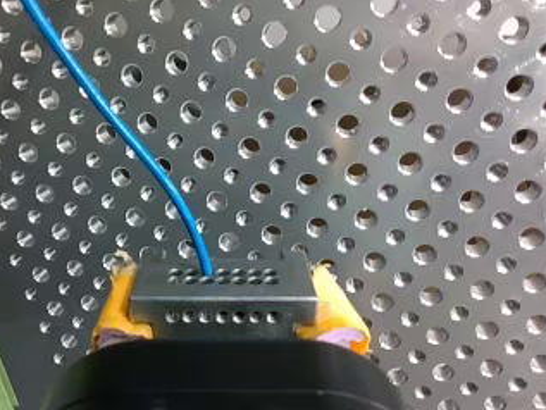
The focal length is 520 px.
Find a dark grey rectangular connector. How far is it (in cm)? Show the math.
Pixel: (248, 302)
Edges: (131, 304), (315, 295)
Apparent span = sqrt((315 - 131)**2 + (304 - 295)**2) = 184 px
Physical span ~ 4.3 cm
Depth = focal length * physical span / apparent span = 520 * 4.3 / 184 = 12.2 cm
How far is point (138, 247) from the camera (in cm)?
24.5
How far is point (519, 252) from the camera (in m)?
0.209
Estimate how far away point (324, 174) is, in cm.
21.3
